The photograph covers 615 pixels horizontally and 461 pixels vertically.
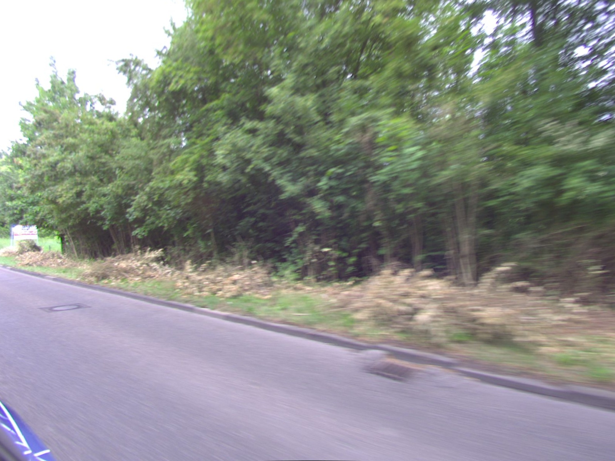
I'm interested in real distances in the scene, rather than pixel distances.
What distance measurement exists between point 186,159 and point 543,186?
823 cm

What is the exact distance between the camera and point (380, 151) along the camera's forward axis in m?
7.77

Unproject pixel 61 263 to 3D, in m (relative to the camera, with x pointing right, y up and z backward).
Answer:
(-11.15, -1.47, -17.61)

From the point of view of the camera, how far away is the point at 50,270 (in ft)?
50.0

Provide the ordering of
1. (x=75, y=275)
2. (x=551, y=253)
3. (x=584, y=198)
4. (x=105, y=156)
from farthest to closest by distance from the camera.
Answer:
1. (x=105, y=156)
2. (x=75, y=275)
3. (x=584, y=198)
4. (x=551, y=253)

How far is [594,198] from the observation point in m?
6.02

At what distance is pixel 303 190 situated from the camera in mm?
9239

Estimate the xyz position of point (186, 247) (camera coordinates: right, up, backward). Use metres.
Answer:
(-4.64, -0.62, -14.85)

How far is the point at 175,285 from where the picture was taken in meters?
9.69

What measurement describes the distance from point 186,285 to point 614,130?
881 centimetres

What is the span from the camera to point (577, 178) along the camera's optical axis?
594cm

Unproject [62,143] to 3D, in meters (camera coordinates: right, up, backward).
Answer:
(-10.46, 3.61, -16.60)

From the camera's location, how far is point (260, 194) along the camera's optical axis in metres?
12.0

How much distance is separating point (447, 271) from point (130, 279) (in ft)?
28.1

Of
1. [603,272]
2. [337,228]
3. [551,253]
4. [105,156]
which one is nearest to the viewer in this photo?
[603,272]

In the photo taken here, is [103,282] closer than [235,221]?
Yes

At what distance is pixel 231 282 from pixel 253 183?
2.73 m

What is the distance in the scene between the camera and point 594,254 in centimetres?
601

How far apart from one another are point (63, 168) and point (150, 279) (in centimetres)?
1026

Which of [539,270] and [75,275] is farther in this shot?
[75,275]

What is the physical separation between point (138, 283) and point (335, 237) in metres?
5.32

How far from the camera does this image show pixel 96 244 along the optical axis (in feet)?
69.8
